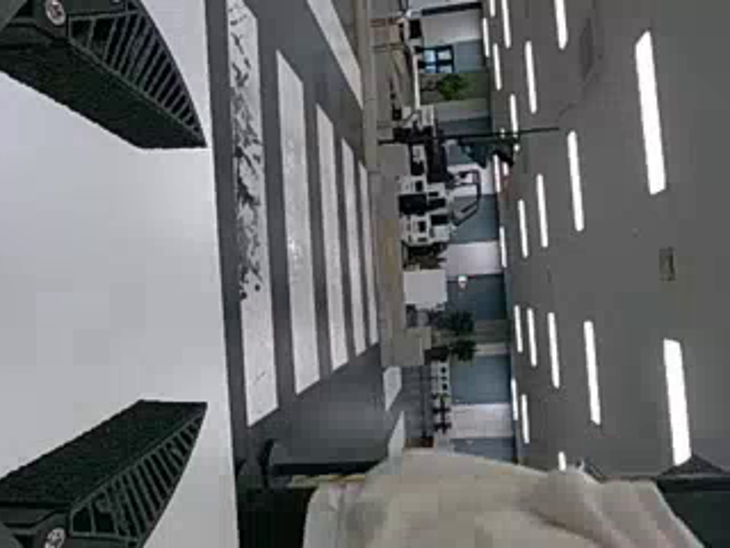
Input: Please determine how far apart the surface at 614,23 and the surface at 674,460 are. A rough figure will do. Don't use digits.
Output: three hundred eighty-five centimetres
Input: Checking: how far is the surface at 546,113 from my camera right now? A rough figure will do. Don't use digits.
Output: seven hundred fifty-three centimetres
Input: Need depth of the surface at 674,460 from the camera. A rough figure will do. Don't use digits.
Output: three hundred seventy-five centimetres
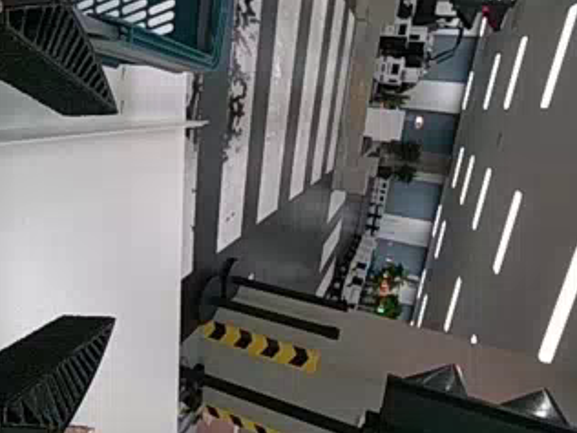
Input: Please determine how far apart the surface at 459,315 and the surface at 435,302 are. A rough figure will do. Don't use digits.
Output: two hundred eighty-five centimetres
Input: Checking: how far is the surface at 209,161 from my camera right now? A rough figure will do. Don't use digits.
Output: two hundred twenty-eight centimetres
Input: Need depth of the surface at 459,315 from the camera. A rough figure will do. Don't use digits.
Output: seven hundred seventy-five centimetres
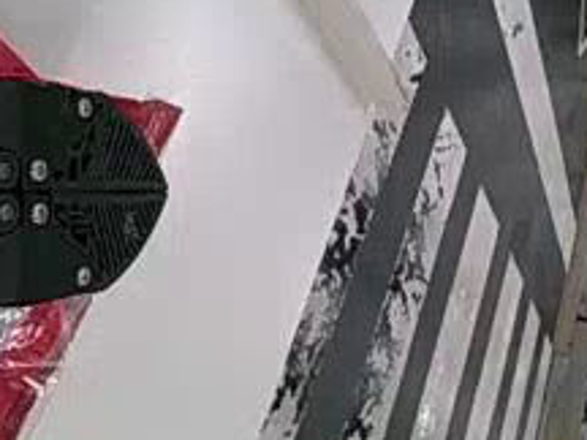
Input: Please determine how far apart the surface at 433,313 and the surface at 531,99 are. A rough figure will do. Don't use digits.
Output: one hundred ninety-six centimetres
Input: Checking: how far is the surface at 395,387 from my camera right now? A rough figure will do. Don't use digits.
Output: two hundred sixty-one centimetres
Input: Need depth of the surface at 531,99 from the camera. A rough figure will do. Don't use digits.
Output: three hundred ninety-eight centimetres
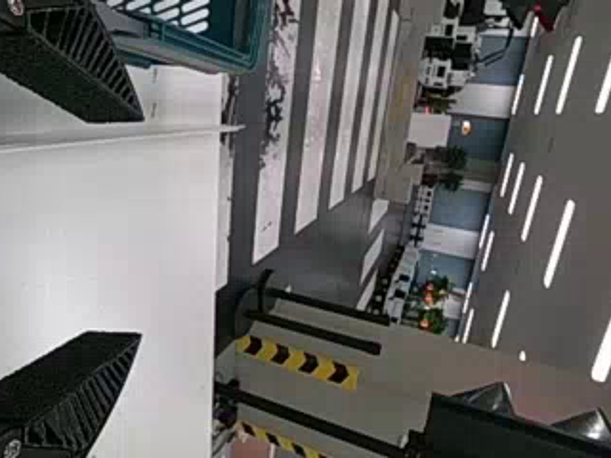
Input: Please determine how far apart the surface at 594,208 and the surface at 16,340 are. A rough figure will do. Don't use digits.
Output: five hundred seventy centimetres
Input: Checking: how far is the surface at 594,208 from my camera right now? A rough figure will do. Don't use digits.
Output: four hundred eighty-one centimetres
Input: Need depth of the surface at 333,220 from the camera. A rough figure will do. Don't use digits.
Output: four hundred forty-six centimetres
